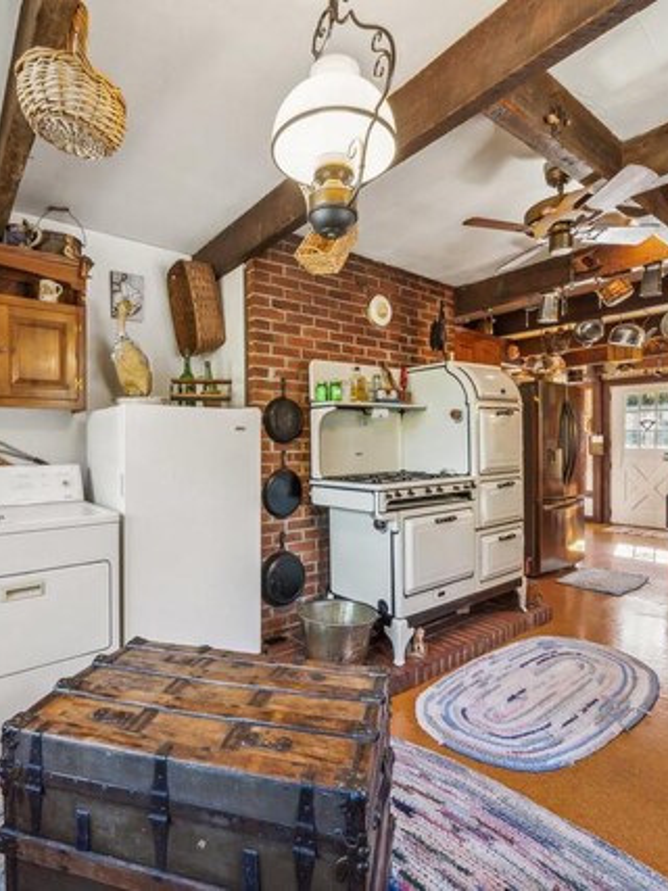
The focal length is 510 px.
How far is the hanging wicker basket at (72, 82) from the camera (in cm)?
126.0
